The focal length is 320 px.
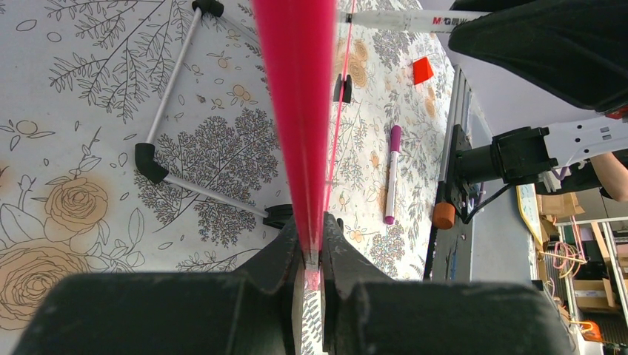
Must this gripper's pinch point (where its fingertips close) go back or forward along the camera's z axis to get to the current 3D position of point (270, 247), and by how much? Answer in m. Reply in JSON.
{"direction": "back", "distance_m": 0.048}

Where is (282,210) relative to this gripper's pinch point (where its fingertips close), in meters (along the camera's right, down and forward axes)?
(-0.025, 0.005, 0.112)

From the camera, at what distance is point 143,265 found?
18.1cm

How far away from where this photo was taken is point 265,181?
260mm

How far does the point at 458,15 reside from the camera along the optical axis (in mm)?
144

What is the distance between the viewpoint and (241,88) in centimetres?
26.1

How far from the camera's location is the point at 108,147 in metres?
0.181

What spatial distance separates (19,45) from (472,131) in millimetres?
757

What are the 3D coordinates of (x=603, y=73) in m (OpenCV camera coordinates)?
(0.127, -0.047, 0.139)

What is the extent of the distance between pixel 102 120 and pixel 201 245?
0.310 ft

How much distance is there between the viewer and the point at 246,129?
256mm

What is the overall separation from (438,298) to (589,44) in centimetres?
15.7

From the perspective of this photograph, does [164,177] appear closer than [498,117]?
Yes

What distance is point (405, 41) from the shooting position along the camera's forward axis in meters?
0.548

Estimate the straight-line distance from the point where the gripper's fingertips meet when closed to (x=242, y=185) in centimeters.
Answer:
10.8

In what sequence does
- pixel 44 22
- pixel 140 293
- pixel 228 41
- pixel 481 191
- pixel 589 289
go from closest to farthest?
pixel 140 293, pixel 44 22, pixel 228 41, pixel 481 191, pixel 589 289

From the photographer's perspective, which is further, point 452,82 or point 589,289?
point 589,289

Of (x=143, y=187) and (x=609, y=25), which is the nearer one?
(x=609, y=25)

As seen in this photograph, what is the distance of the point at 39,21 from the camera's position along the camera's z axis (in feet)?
0.558

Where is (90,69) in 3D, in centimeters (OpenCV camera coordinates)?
(-13.1, -6.5, 18.3)

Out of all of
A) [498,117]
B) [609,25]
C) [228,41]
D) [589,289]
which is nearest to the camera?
[609,25]

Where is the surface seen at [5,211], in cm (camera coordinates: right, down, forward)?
(-14.2, 1.4, 14.5)

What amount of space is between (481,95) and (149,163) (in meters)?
0.830

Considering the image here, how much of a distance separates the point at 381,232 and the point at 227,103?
0.223 m

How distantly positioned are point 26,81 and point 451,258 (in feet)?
1.665

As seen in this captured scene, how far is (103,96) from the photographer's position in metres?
0.185

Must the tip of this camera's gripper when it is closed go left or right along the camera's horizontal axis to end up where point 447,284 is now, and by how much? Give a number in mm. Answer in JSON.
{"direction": "right", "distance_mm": 17}
